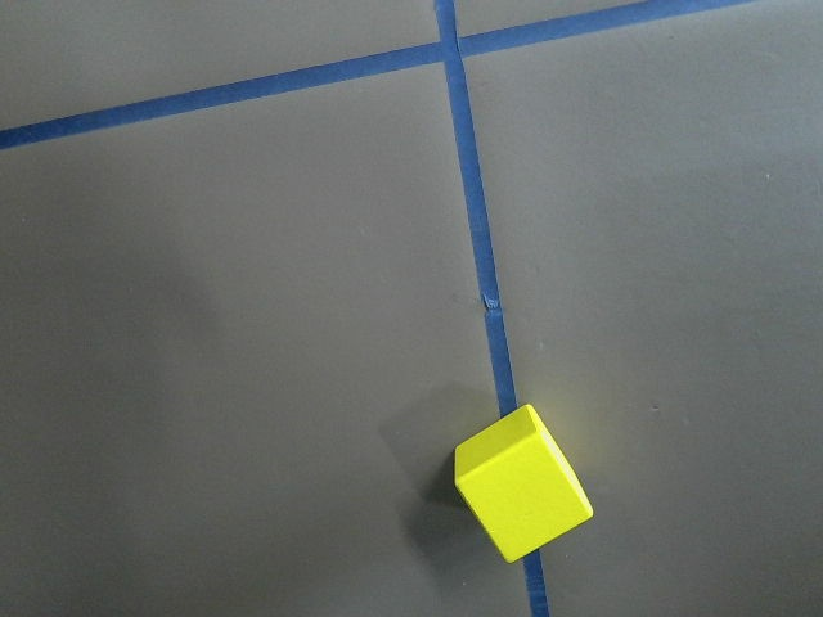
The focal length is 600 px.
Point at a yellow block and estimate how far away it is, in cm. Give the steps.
Pixel: (516, 478)
Edge pixels: (484, 429), (552, 538)
Size in the image = √((552 - 484)² + (538 - 429)²) = 128 px
Real size ≈ 6.4 cm
Depth = focal length · real size / size in the image = 600 · 6.4 / 128 = 30.0 cm
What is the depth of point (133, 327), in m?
0.332
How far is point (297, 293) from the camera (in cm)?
32.4
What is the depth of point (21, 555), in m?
0.352
